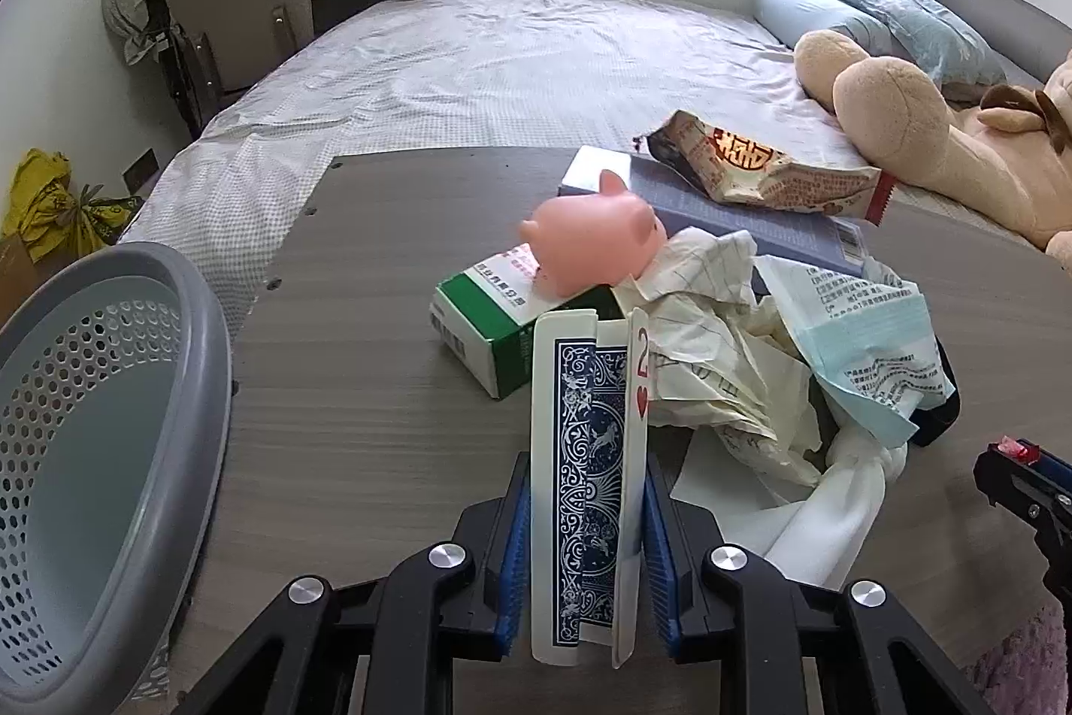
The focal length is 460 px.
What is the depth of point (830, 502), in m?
0.112
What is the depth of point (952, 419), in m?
0.154
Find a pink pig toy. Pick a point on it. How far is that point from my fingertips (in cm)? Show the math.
Where the fingertips would meet: at (584, 484), depth ≈ 13.1 cm
Pink pig toy: at (589, 239), depth ≈ 13.7 cm
Forward = object depth - fingertip depth = 13.7 - 13.1 = 0.6 cm
Right of the fingertips ≈ 0.2 cm
Down from the fingertips ≈ -7.2 cm
Distance = sqrt(forward^2 + right^2 + down^2) = sqrt(0.6^2 + 0.2^2 + (-7.2)^2) = 7.2 cm
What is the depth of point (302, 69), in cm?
58.9
